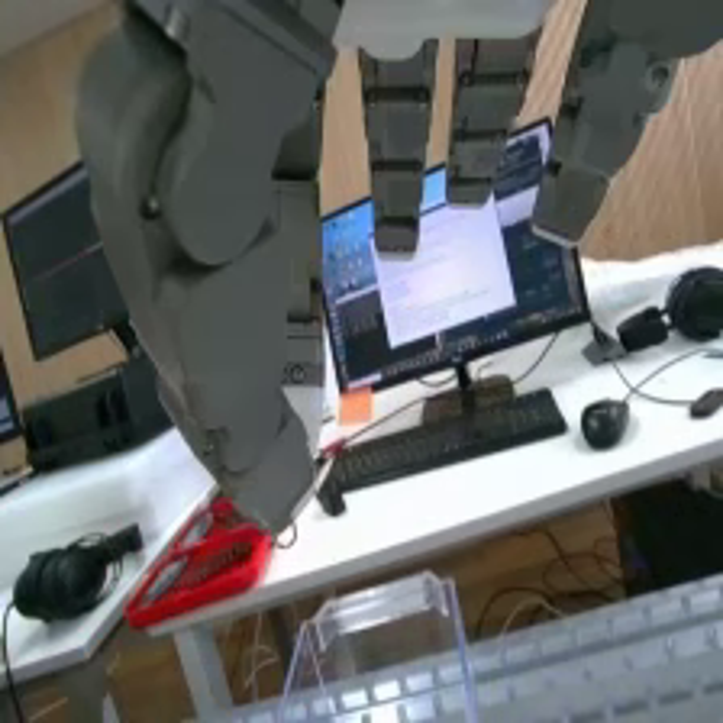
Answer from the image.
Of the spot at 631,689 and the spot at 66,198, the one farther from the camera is the spot at 66,198.
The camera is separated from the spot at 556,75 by 229.0cm.
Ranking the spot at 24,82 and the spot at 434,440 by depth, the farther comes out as the spot at 24,82.
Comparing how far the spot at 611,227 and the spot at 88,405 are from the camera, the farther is the spot at 611,227.
